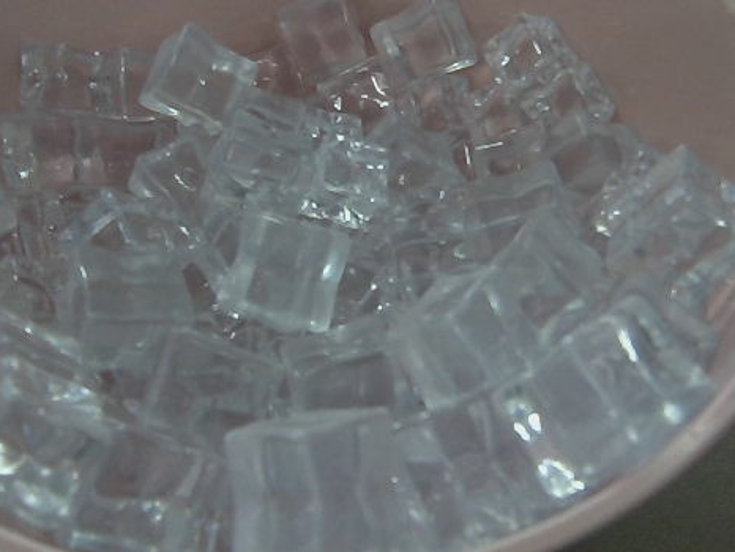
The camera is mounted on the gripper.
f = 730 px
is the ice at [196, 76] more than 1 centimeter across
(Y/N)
Y
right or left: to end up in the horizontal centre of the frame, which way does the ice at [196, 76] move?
right
